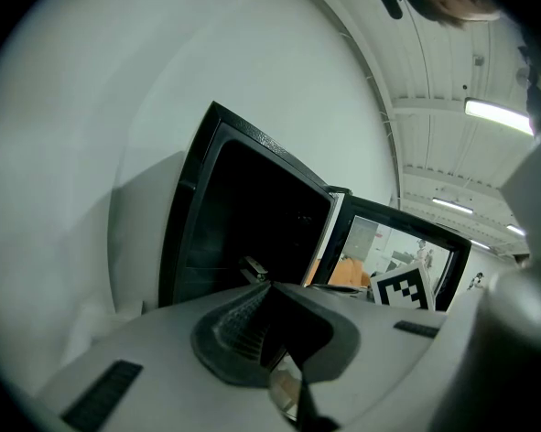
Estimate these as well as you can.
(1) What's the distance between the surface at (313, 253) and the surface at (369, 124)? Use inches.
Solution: 66.6 inches
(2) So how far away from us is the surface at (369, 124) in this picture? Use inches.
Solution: 46.8 inches
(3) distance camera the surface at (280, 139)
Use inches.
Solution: 24.2 inches
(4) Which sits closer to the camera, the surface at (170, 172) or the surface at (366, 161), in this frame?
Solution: the surface at (170, 172)
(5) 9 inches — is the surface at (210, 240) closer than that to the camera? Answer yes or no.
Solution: no
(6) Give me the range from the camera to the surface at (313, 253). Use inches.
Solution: 15.3 inches
